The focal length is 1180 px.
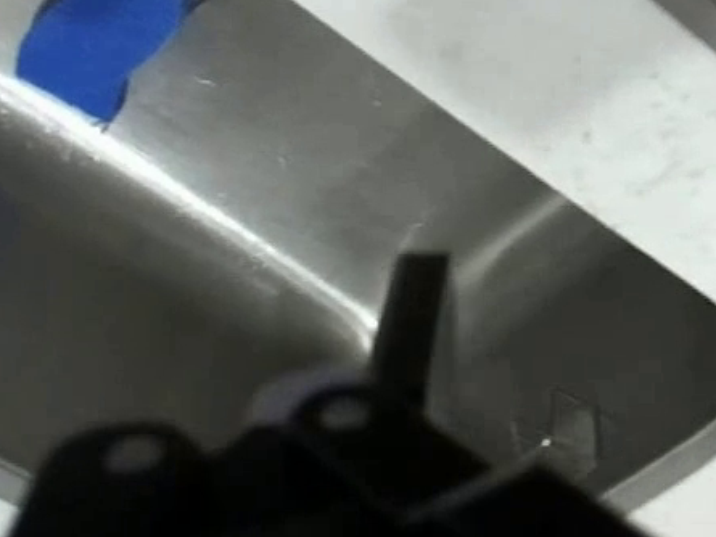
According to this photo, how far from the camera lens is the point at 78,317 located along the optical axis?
2.729ft

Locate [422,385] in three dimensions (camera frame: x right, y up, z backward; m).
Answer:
(0.007, -0.012, -0.127)

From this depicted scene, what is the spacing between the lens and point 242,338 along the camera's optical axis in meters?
0.903

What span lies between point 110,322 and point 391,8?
0.452m

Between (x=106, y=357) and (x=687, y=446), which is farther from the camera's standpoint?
(x=106, y=357)

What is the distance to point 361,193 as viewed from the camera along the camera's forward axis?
34.17 inches

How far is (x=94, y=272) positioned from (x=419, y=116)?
0.814 ft

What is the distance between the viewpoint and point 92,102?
81.5 centimetres

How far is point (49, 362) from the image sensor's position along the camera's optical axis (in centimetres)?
80.4

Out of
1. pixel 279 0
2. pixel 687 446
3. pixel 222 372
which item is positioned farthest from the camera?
pixel 222 372

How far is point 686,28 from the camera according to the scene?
429mm

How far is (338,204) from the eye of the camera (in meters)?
0.880

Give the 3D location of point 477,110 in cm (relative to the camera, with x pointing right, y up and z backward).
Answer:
(4.8, 6.4, -47.7)

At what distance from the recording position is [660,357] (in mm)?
693

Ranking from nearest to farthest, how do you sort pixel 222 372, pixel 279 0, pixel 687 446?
1. pixel 687 446
2. pixel 279 0
3. pixel 222 372

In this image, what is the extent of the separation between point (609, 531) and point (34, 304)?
0.761 m

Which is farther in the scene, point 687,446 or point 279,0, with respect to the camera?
point 279,0

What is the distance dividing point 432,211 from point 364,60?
137 mm

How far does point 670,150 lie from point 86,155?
51.2 centimetres

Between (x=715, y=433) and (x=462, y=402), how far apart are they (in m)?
0.265

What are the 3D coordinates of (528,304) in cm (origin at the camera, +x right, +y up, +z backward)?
(12.3, -2.6, -84.5)

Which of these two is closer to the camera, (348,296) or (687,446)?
(687,446)

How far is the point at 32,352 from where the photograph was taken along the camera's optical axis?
80.2 centimetres
